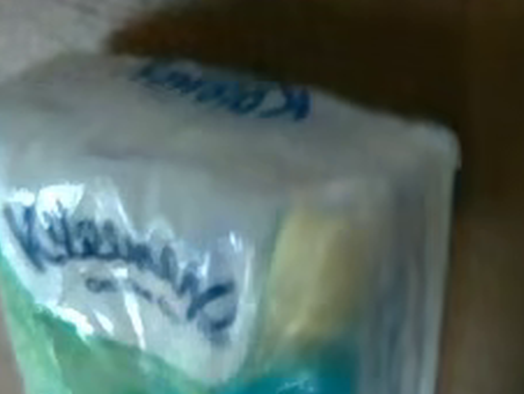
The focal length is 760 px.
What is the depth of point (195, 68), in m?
0.09
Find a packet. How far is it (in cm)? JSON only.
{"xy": [207, 205], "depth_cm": 6.8}
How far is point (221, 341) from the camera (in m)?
0.07
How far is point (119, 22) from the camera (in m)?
0.10
